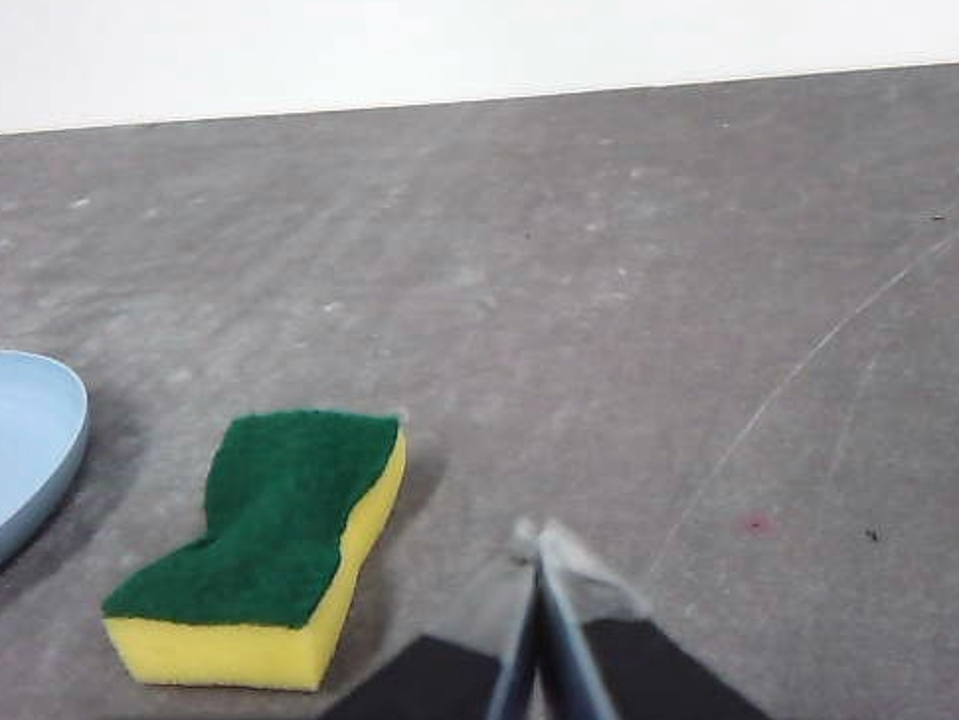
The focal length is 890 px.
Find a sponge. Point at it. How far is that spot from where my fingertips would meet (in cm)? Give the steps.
Where the fingertips would meet: at (546, 593), depth ≈ 12.3 cm
Sponge: at (244, 608), depth ≈ 26.5 cm
Ahead = object depth − fingertip depth = 26.5 − 12.3 = 14.2 cm
Right of the fingertips ≈ -8.8 cm
Down from the fingertips ≈ 3.8 cm
Distance = √(ahead² + right² + down²) = √(14.2² + (-8.8)² + 3.8²) = 17.1 cm
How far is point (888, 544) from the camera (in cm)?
28.9
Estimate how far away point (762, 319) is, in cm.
41.4
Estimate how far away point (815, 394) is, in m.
0.361
